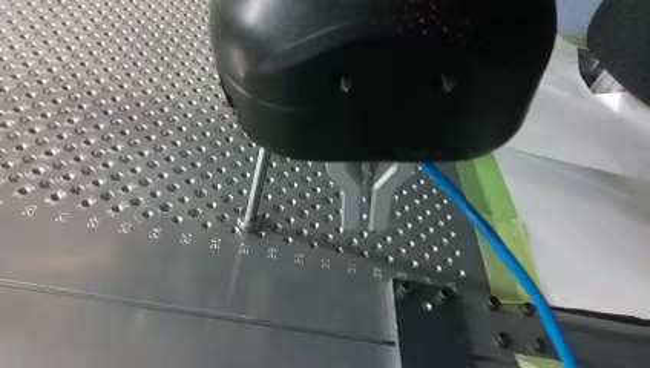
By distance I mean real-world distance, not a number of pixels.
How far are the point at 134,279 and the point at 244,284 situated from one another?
0.068m

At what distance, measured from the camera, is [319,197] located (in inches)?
15.20

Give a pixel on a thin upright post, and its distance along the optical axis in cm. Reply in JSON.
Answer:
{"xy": [255, 187], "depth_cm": 31.8}

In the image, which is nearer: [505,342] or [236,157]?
[505,342]

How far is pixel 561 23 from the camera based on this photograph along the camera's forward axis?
924 millimetres

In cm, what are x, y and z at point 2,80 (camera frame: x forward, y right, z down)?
(37.9, -26.7, -9.6)

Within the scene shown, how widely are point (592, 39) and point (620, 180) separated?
0.412m

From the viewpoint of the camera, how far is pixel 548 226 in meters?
0.444

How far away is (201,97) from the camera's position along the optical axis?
0.437 metres

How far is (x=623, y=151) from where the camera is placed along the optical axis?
619mm

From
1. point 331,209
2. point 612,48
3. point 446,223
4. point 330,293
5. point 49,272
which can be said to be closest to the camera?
point 49,272

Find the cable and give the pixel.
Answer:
[492,236]

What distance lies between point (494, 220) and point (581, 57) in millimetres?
598

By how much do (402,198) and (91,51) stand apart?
322 millimetres

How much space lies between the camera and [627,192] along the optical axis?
1.766 feet

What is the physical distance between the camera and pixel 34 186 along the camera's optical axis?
12.53 inches

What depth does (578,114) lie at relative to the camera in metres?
0.682

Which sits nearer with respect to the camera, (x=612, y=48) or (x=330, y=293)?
(x=330, y=293)

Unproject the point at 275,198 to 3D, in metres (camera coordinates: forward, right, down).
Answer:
(0.371, -0.044, 0.000)
